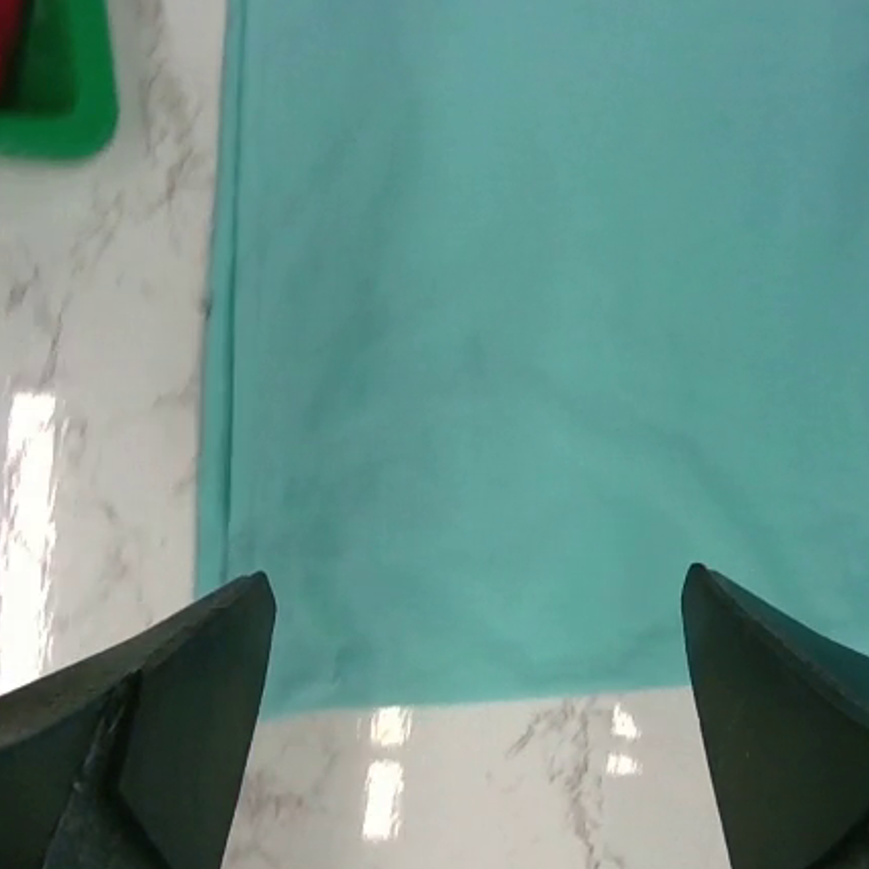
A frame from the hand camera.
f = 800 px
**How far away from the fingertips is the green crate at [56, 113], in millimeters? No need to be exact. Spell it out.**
two hundred seventeen millimetres

